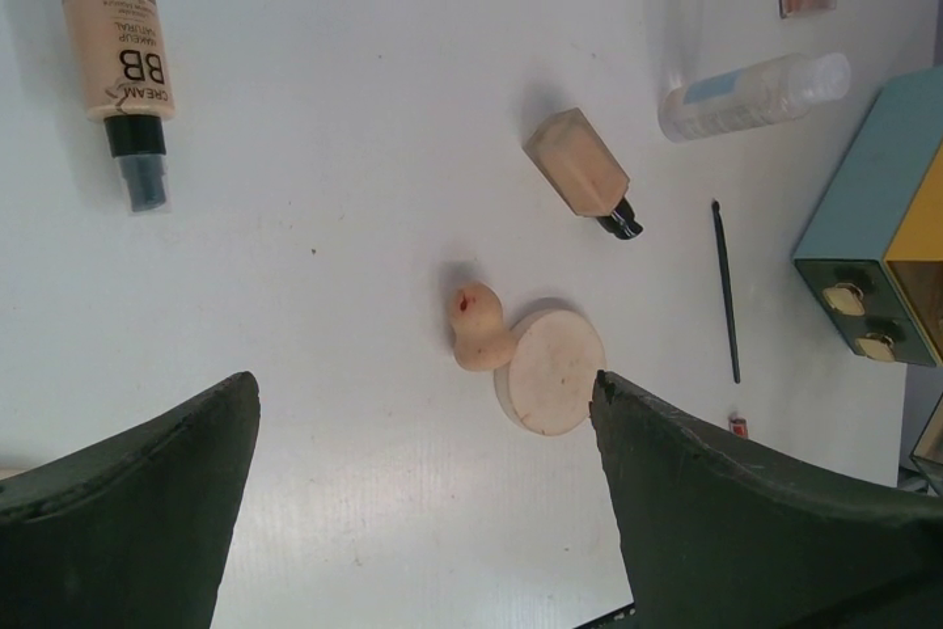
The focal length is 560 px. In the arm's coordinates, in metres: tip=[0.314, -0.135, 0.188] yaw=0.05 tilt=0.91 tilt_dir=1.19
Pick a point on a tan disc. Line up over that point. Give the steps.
Tan disc: at (544, 383)
Spot straight below the gripper: (274, 326)
Gap right in the picture ≈ 0.177 m
Gap up in the picture ≈ -0.047 m
Picture right, in the arm's axes = (cos(yaw), sin(yaw)) = (cos(0.05), sin(0.05)) = (0.999, 0.050)
Picture up, in the arm's axes = (-sin(yaw), cos(yaw)) = (-0.050, 0.999)
Move = gap right · picture right + gap up · picture up = 0.177 · (0.999, 0.050) + (-0.047) · (-0.050, 0.999) = (0.179, -0.038) m
New position = tip + move = (0.314, -0.135) + (0.179, -0.038) = (0.493, -0.173) m
Length of the move = √(0.179² + (-0.038)²) = 0.183 m
Already lined up (within 0.02 m)? 0.183 ≥ 0.02, so no
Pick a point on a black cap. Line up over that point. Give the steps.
Black cap: at (617, 223)
Spot straight below the gripper: (274, 326)
Gap right in the picture ≈ 0.229 m
Gap up in the picture ≈ 0.062 m
Picture right, in the arm's axes = (cos(yaw), sin(yaw)) = (cos(0.05), sin(0.05)) = (0.999, 0.050)
Picture up, in the arm's axes = (-sin(yaw), cos(yaw)) = (-0.050, 0.999)
Move = gap right · picture right + gap up · picture up = 0.229 · (0.999, 0.050) + 0.062 · (-0.050, 0.999) = (0.226, 0.073) m
New position = tip + move = (0.314, -0.135) + (0.226, 0.073) = (0.540, -0.062) m
Length of the move = √(0.226² + 0.073²) = 0.237 m
Already lined up (within 0.02 m)? 0.237 ≥ 0.02, so no
